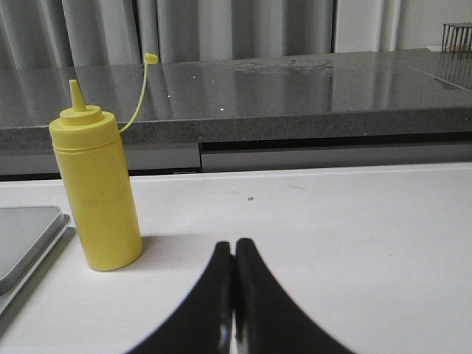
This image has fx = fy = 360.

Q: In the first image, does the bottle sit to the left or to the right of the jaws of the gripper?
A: left
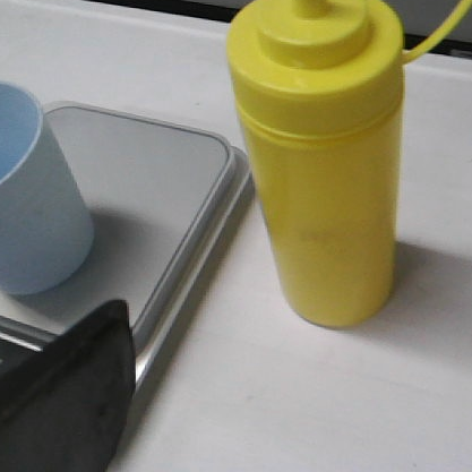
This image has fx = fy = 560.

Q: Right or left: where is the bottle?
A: right
